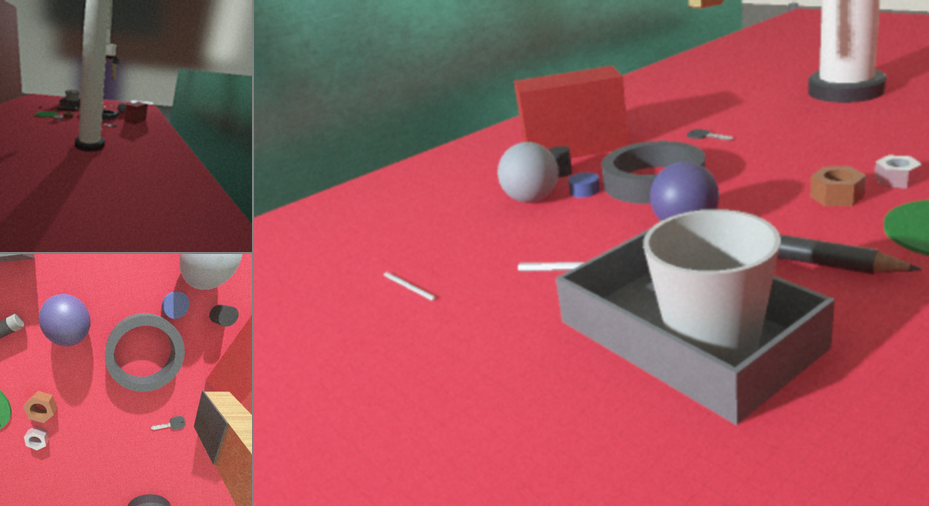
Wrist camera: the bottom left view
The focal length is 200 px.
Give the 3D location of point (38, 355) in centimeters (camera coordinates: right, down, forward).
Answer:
(-12.1, -3.4, 27.1)

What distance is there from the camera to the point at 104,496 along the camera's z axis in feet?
1.308

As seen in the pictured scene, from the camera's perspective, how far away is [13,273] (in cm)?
22.8

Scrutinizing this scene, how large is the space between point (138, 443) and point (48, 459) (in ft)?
0.533

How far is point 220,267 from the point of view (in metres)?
0.186

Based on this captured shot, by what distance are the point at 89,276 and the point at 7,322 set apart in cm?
11.2

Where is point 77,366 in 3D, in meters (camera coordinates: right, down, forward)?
(-0.068, -0.019, 0.280)

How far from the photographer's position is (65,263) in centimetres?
22.6

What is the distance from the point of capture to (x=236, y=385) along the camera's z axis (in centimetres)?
23.5

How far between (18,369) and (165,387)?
21.2cm

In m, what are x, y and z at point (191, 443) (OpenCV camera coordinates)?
(0.110, 0.107, 0.345)

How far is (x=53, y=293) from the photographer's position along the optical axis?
0.239 meters

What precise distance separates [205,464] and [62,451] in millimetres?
254

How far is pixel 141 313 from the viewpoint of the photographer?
0.248 m

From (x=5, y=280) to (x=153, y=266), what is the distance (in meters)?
0.174

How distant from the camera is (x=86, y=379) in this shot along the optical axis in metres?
0.289

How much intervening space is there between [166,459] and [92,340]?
24.3 centimetres

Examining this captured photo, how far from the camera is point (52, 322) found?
200mm
